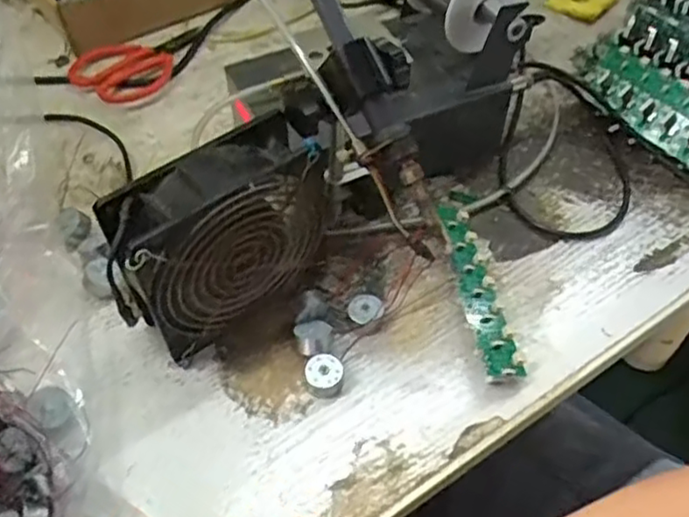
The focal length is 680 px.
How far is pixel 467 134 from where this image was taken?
0.56 metres

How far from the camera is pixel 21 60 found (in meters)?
0.60

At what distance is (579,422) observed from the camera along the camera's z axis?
536 mm

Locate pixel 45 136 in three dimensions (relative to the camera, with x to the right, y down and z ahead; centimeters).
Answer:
(-23.5, -9.6, 54.6)

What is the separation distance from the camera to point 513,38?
457mm

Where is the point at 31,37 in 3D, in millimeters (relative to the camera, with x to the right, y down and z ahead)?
(-283, -200, 627)

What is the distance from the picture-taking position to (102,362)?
424 mm

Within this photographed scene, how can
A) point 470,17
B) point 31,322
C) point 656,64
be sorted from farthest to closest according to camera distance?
1. point 656,64
2. point 470,17
3. point 31,322

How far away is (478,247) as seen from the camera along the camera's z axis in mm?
474

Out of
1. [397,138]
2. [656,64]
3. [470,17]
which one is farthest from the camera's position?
[656,64]

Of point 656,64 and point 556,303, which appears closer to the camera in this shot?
point 556,303

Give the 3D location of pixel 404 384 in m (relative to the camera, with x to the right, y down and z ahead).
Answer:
(0.037, 0.077, 0.420)

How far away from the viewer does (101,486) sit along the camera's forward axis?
0.37m

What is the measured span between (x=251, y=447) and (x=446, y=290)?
0.16 m

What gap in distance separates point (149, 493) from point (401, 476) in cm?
14.0

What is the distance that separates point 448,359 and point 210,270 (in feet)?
0.52

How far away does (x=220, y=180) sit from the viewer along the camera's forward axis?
1.184ft

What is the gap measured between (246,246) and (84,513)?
0.16m

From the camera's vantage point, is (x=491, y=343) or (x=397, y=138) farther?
(x=491, y=343)

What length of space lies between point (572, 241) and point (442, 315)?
11.3 centimetres

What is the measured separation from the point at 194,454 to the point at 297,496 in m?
0.07

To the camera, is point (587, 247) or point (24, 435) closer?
point (24, 435)

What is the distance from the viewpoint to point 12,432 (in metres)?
0.38
